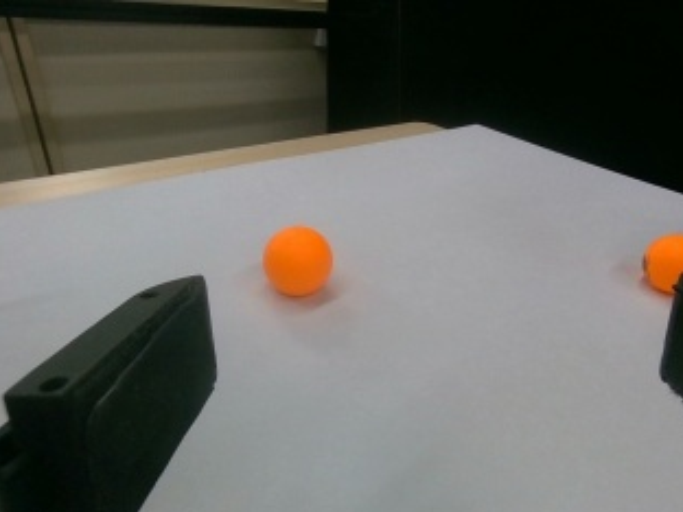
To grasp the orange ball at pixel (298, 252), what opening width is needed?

3.8 cm

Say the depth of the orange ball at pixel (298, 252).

26.3 cm

